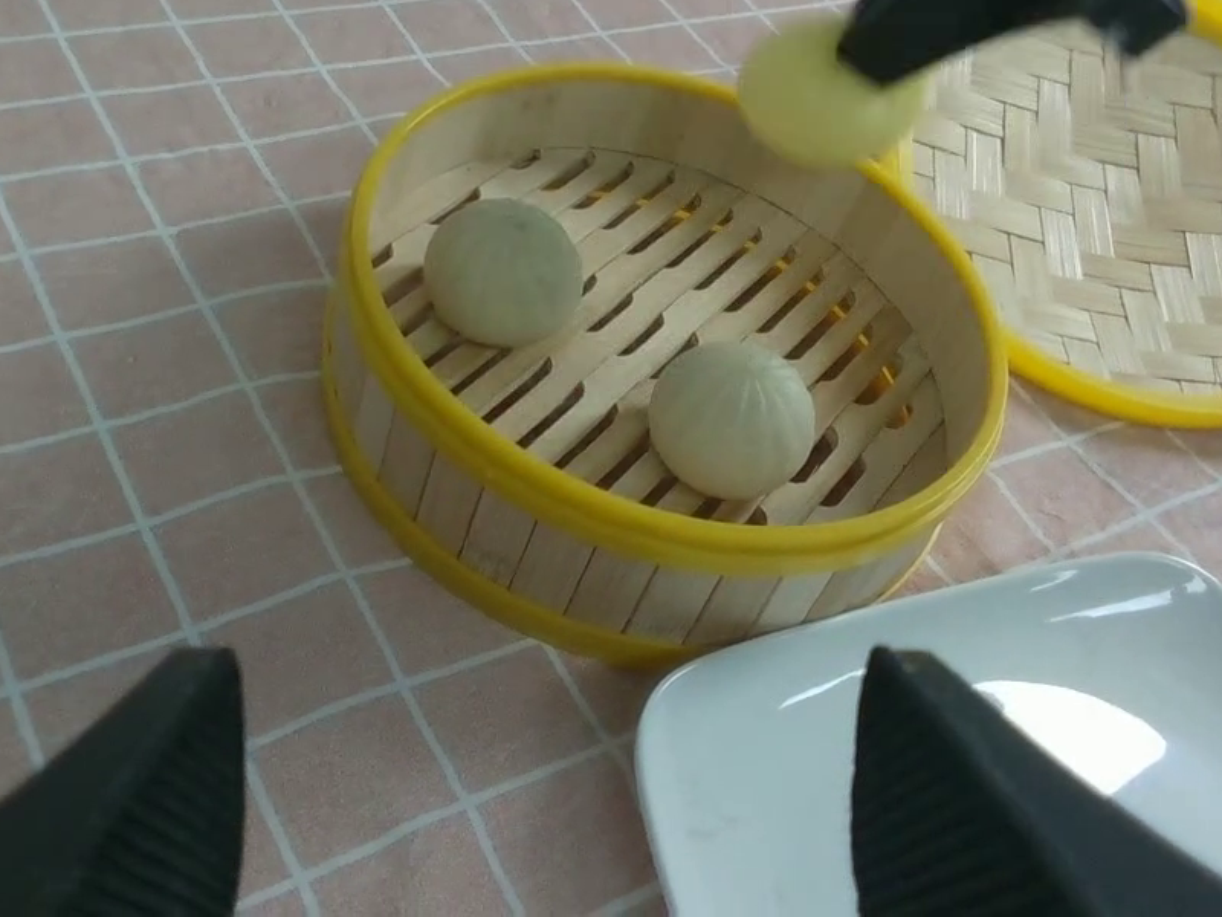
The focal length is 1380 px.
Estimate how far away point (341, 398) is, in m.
0.429
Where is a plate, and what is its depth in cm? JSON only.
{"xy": [1117, 651], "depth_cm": 44.9}
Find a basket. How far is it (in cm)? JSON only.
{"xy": [756, 249], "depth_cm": 51.8}
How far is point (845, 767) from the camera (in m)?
0.391
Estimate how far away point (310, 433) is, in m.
0.441
